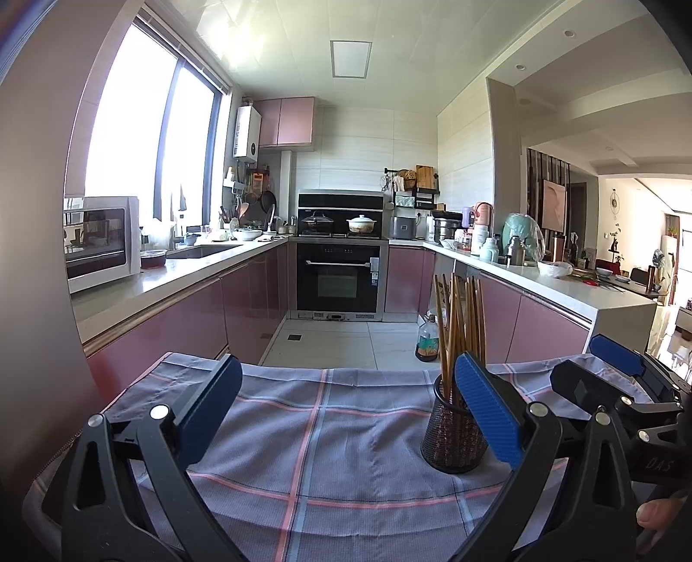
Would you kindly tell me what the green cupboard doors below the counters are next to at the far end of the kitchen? The cupboard doors are actually pinkish-purple rather than green, and at the far end they are next to a black oven.
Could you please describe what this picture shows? The picture shows a bright kitchen with counters along both sides and cooking equipment at the far end, seen from behind a cloth-covered surface holding a black mesh cup of wooden sticks, with black and blue gripper parts in the foreground.
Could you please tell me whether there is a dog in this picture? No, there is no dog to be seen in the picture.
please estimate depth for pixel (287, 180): 2.72 metres
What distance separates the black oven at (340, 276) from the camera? 2.48 metres
